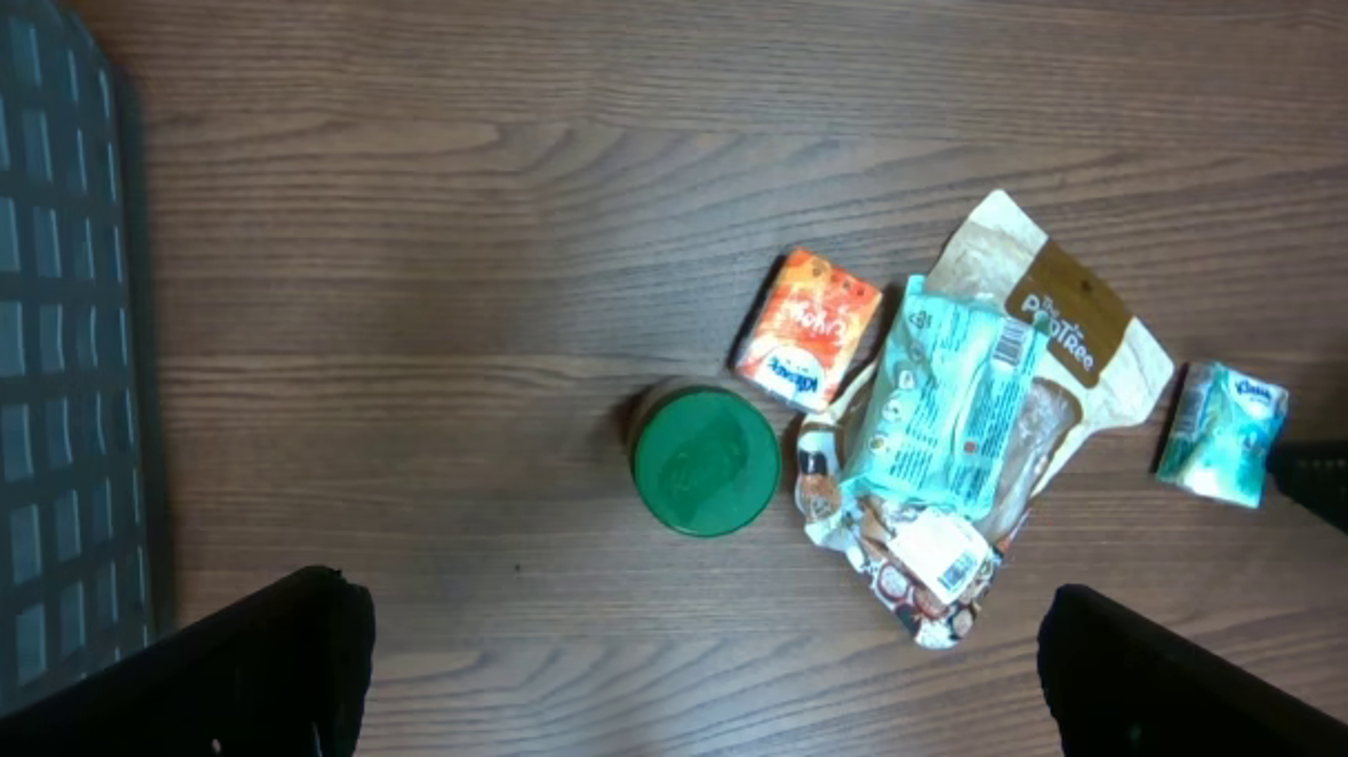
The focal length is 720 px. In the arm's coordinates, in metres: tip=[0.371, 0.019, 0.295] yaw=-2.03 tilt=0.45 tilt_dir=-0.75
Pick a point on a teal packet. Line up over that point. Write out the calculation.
Teal packet: pixel (1233, 409)
Where the gripper would land: (620, 407)
Error right in the picture: about 0.350 m
Error up in the picture: about 0.001 m
Picture right, in the arm's axes = (cos(yaw), sin(yaw)) = (cos(-2.03), sin(-2.03)) = (-0.443, -0.896)
Picture up, in the arm's axes = (-sin(yaw), cos(yaw)) = (0.896, -0.443)
Move = error right * picture right + error up * picture up = 0.350 * (-0.443, -0.896) + 0.001 * (0.896, -0.443) = (-0.154, -0.314) m
Target = tip + move = (0.371, 0.019) + (-0.154, -0.314) = (0.217, -0.295) m
Distance to move = sqrt((-0.154)^2 + (-0.314)^2) = 0.350 m
Lined up before moving (within 0.02 m)? 0.350 >= 0.02, so no
